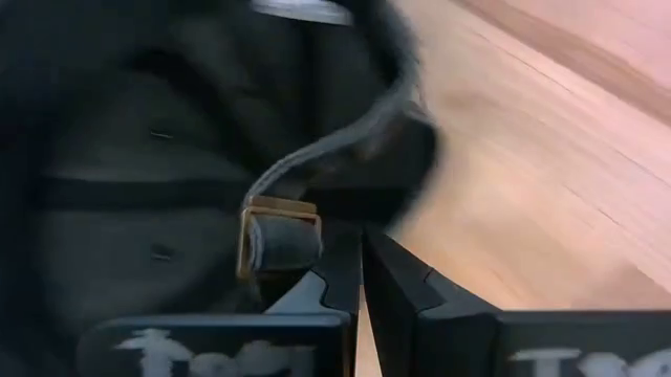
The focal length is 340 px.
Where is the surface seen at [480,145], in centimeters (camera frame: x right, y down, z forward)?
(6.3, -1.9, 14.5)

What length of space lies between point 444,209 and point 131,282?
148mm

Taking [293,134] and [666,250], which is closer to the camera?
[666,250]

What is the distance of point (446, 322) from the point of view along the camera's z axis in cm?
5.2

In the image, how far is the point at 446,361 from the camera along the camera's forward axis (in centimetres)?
4.9

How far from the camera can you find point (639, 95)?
0.120 meters

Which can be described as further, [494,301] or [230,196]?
[230,196]

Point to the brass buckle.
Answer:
(275, 240)

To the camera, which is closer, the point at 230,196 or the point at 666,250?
the point at 666,250

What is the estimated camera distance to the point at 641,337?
0.112 feet

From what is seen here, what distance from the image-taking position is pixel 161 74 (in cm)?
16.4

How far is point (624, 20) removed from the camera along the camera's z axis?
0.405 feet

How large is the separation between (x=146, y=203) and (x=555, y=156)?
0.180m

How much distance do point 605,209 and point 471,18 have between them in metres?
0.095

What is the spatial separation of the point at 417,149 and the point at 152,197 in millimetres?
127

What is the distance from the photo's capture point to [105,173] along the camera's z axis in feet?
0.528

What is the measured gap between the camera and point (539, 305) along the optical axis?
0.433 feet

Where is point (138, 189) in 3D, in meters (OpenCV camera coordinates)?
(-0.093, 0.000, 0.162)
